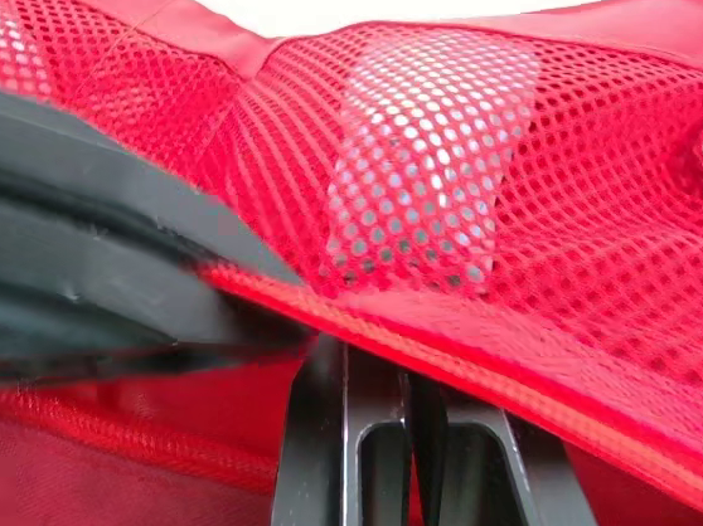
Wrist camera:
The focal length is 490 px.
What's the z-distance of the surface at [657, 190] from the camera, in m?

0.137 metres

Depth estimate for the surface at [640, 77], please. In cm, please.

14.1 centimetres

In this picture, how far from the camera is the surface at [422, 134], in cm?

10.2 centimetres

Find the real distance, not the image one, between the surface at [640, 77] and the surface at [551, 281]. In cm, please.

8.7 centimetres

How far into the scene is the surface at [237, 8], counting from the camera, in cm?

19.2 centimetres

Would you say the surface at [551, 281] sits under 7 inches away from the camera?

Yes

